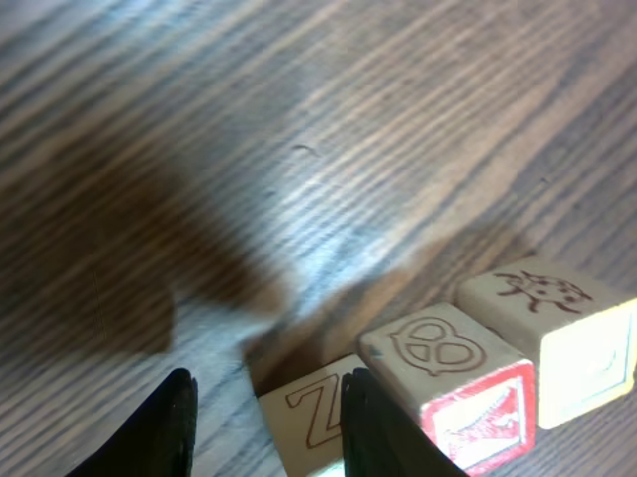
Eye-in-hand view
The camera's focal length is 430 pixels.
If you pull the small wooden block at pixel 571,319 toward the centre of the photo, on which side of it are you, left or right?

left

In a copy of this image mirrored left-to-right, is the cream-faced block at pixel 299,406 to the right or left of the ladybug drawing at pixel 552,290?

right

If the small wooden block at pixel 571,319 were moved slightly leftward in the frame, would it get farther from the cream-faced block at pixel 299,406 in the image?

no

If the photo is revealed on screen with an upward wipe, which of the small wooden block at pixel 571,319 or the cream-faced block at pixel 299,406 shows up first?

the cream-faced block

